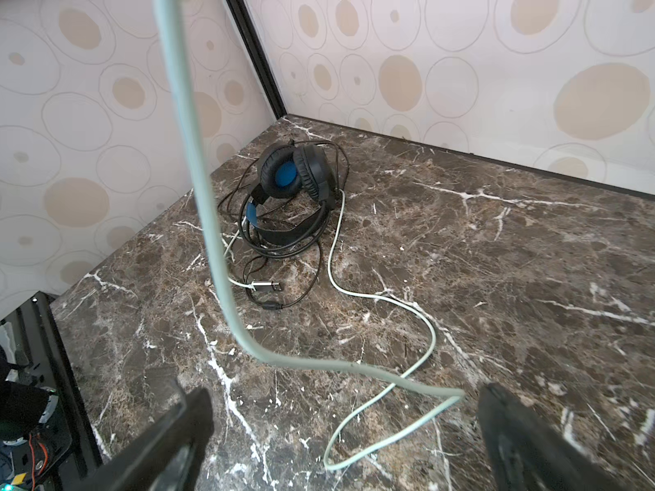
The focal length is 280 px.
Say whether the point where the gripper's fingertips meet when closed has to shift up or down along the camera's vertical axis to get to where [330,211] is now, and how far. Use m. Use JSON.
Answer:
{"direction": "up", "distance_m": 0.108}

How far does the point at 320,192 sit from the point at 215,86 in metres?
0.494

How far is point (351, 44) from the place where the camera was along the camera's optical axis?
579mm

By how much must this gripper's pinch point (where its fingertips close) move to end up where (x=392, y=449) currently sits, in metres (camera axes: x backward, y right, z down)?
(-0.197, 0.065, 0.154)

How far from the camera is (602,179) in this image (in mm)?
415

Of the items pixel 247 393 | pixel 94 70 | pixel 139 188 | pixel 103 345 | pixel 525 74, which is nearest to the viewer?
pixel 247 393

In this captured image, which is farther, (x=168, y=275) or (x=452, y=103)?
(x=168, y=275)

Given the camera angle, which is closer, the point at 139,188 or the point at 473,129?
the point at 473,129

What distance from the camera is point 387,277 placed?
414 mm

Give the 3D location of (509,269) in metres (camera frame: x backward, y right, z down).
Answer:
(-0.363, 0.253, 0.030)

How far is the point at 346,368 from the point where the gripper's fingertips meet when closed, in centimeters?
26.5

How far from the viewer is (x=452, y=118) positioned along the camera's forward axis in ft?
1.744

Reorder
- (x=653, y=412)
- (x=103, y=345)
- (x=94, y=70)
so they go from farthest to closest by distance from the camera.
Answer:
(x=94, y=70) > (x=103, y=345) > (x=653, y=412)

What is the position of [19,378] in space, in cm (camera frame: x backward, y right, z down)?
(-48.1, -48.9, 19.8)

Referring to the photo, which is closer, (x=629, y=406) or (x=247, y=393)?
(x=629, y=406)

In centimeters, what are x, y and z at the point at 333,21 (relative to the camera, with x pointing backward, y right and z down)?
(-57.4, 1.4, -44.1)

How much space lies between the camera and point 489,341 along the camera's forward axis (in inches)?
12.60

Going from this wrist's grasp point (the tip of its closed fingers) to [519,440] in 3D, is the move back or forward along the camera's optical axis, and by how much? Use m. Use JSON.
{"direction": "back", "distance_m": 0.024}

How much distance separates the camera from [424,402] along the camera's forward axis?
307 mm

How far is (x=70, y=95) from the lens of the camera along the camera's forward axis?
22.61 inches

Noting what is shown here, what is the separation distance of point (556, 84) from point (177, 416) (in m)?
0.562

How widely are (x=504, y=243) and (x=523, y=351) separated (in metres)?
0.149

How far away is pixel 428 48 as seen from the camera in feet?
1.569

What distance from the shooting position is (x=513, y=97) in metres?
0.437

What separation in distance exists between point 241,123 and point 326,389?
2.458 feet

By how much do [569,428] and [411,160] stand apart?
1.488ft

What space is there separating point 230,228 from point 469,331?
480 millimetres
